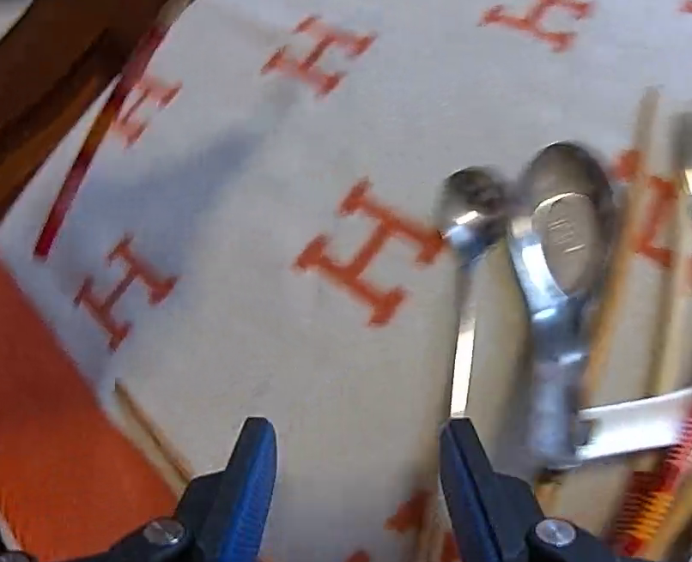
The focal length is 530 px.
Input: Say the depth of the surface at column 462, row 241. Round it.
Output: 19cm.
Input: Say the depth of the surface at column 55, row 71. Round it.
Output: 33cm.
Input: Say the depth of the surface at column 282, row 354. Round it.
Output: 19cm.
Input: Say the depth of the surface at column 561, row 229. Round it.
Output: 18cm.
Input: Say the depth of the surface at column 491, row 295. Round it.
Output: 18cm.
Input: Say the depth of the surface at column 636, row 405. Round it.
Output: 13cm.
